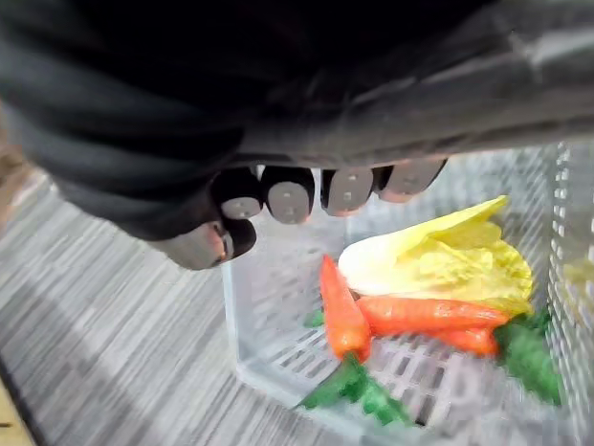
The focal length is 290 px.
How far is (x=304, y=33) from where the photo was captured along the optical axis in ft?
0.157

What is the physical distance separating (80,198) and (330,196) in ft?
0.223

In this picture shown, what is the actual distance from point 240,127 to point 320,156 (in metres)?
0.019

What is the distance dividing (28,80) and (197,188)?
3.5cm

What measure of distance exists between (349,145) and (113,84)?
1.77 inches

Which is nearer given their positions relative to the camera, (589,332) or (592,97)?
(592,97)

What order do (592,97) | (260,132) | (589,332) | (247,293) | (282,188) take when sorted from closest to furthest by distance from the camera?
(592,97)
(260,132)
(282,188)
(589,332)
(247,293)

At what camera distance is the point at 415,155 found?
0.213 feet

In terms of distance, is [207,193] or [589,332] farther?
[589,332]

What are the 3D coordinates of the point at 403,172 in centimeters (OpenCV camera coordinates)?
(3.2, -1.5, 9.0)

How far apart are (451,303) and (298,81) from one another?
0.260m

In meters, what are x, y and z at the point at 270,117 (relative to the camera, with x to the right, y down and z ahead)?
(-0.006, -0.022, 0.062)

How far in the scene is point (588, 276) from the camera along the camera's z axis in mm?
181

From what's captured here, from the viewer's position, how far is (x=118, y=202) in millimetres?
65

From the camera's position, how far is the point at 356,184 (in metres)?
0.092

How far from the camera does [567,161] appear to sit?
21.4 centimetres

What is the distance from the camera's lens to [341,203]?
0.100 metres

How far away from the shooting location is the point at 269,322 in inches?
11.14

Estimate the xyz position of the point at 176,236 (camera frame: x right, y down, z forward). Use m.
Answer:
(-0.034, 0.004, 0.080)

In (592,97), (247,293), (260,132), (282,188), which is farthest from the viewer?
(247,293)

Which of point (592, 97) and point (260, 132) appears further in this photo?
point (260, 132)

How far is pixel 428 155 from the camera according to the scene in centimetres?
6.4

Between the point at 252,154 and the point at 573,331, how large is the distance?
249mm
